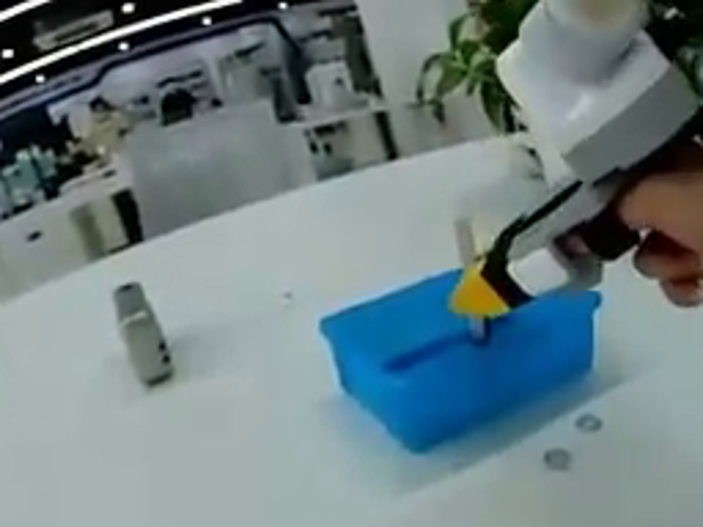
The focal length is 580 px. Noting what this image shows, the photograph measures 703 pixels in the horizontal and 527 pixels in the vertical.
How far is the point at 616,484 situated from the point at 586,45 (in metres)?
0.217

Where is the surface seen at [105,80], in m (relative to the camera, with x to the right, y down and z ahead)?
(-2.137, -1.805, 4.887)

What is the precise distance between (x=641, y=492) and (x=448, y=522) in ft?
0.354

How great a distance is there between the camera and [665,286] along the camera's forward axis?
259 millimetres

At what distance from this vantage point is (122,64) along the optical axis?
16.288 ft

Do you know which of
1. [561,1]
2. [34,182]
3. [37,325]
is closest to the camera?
[561,1]

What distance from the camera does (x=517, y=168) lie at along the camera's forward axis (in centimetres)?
94.1

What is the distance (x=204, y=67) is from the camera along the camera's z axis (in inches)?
203.63

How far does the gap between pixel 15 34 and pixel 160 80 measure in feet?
4.781

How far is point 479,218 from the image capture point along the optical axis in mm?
748

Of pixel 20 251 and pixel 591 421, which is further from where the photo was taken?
pixel 20 251

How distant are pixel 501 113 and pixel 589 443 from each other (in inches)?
23.39

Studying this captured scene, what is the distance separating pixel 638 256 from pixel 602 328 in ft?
0.610

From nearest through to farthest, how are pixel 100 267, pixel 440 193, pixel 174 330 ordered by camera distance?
pixel 174 330 → pixel 440 193 → pixel 100 267

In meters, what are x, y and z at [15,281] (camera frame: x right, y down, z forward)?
(-1.510, 0.021, 2.332)

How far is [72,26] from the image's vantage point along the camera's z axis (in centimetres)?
466.3

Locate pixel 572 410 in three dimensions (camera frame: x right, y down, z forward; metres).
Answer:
(0.144, 0.084, 0.344)

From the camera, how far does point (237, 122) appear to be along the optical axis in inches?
69.75

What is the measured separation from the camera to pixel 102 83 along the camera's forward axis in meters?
4.878

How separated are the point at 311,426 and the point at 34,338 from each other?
52.1cm

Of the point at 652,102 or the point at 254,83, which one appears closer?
the point at 652,102

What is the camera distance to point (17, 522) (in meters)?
0.328

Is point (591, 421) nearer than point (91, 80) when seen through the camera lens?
Yes
